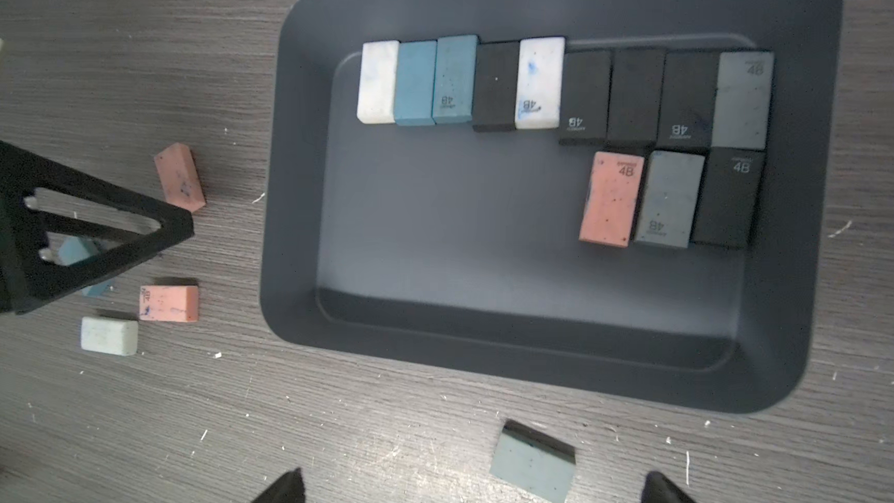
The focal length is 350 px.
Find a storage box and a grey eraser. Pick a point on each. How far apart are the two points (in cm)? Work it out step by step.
Storage box: at (290, 192), depth ~ 21.2 cm
Grey eraser: at (532, 469), depth ~ 19.9 cm
Difference across the image ~ 20.9 cm
Depth difference = 21.2 - 19.9 = 1.3 cm
Straight-line distance = sqrt(difference across the image**2 + depth difference**2) = sqrt(20.9**2 + 1.3**2) = 20.9 cm
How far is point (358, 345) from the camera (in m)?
0.209
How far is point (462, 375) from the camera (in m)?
0.218
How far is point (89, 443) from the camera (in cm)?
29.5
